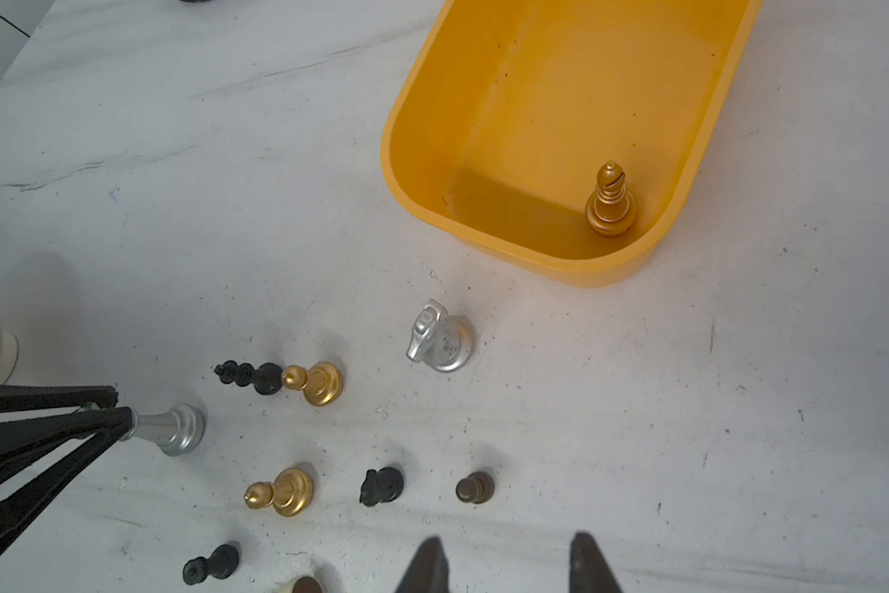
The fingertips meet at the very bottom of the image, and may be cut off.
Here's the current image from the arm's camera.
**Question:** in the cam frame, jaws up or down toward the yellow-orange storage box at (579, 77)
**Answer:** up

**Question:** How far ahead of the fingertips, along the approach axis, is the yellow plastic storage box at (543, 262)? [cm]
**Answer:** 14.5

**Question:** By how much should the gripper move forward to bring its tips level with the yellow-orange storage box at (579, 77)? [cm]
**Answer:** 28.5

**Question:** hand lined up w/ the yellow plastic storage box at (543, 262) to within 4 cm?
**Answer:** Yep

